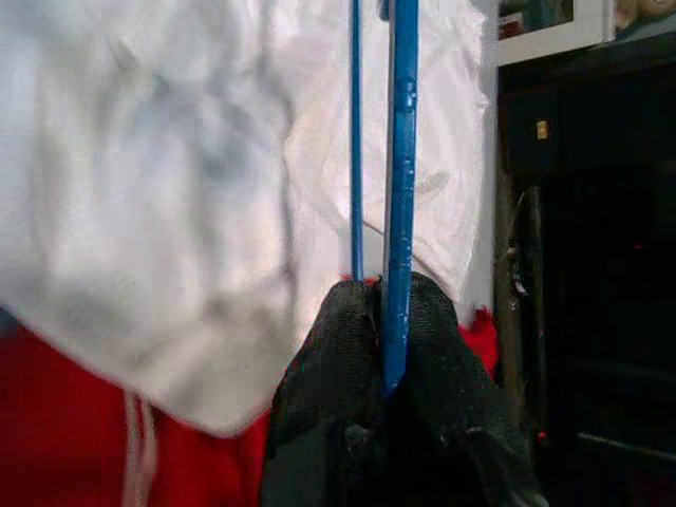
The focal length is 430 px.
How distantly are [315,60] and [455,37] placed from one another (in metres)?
0.311

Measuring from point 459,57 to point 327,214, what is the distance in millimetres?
351

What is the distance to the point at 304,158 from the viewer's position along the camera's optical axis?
0.712 feet

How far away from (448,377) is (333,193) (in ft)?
0.613

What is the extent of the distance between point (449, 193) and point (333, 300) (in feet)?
1.289

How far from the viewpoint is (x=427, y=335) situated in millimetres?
69

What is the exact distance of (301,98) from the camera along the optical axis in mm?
212

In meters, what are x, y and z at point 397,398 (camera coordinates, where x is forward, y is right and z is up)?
(0.065, 0.008, -0.023)

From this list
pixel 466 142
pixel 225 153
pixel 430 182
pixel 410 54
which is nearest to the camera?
pixel 410 54

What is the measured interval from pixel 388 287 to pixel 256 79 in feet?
0.497

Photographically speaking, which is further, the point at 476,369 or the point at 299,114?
the point at 299,114

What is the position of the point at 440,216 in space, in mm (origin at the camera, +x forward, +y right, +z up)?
(423, 97, 33)

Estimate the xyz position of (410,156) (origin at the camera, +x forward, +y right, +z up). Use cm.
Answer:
(6.4, 1.0, 1.4)

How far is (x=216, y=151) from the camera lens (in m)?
0.172

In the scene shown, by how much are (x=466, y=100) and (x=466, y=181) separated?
0.324 feet

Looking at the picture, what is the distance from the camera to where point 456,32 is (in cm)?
46.9

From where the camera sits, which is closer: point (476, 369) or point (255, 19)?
point (476, 369)

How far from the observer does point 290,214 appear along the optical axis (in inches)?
8.21

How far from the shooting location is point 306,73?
215 mm

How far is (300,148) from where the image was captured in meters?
0.213

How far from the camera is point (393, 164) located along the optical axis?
6.5 cm

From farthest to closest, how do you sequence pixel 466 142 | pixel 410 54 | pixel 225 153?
pixel 466 142
pixel 225 153
pixel 410 54

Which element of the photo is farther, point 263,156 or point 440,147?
point 440,147
